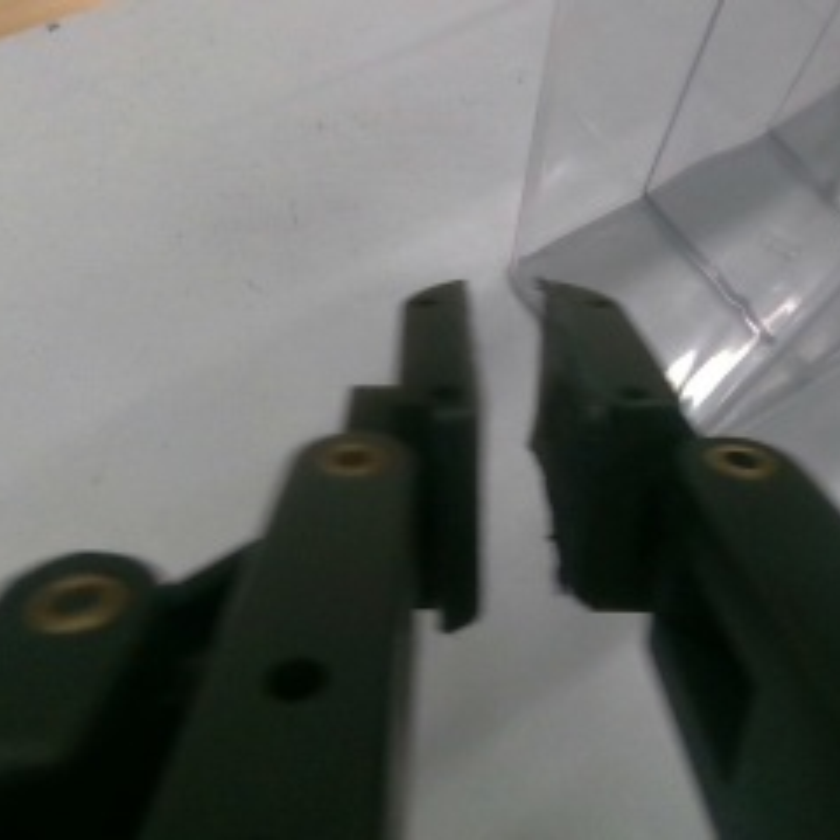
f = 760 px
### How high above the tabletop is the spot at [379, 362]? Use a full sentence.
Measured up from the tabletop, the spot at [379, 362] is at 0.0 centimetres.

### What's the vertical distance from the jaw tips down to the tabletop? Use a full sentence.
To bring its tips level with the tabletop, the hand must descend 4.9 centimetres.

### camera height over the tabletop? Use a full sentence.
The camera is 14.5 centimetres above the tabletop.

